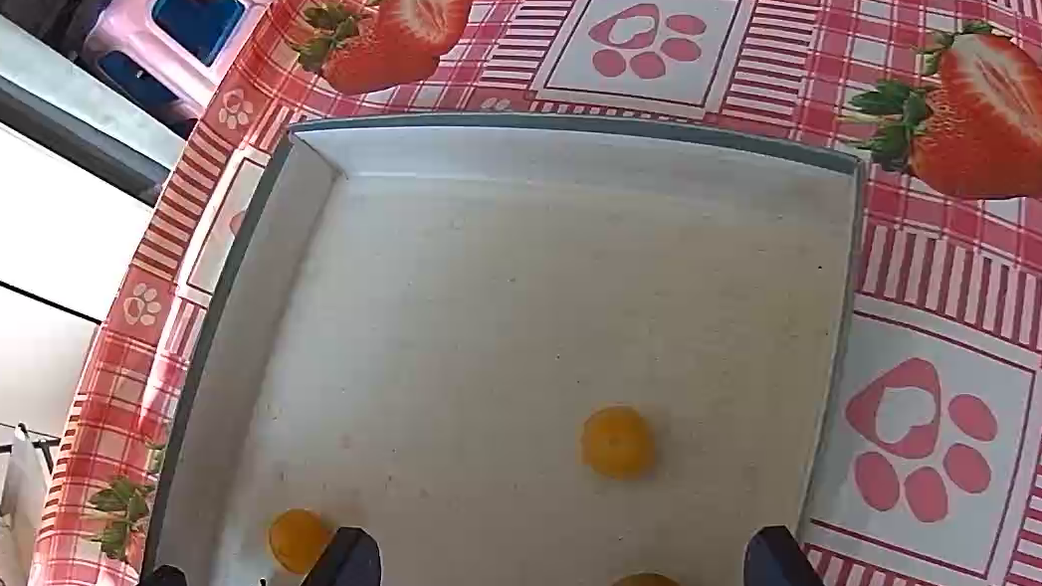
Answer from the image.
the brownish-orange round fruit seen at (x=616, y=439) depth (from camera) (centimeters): 15.8
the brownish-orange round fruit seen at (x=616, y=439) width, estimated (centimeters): 1.9
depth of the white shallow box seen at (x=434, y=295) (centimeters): 20.8
